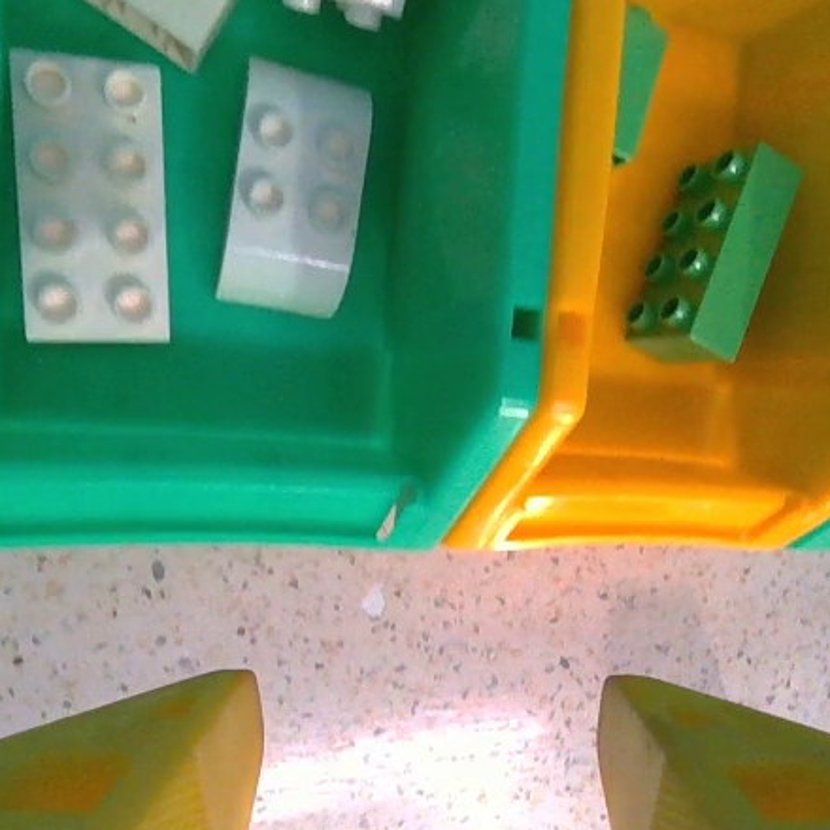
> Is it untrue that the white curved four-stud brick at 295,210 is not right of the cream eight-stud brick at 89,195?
yes
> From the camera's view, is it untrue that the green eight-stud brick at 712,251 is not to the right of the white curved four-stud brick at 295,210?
yes
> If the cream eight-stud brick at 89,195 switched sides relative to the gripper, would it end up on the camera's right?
yes
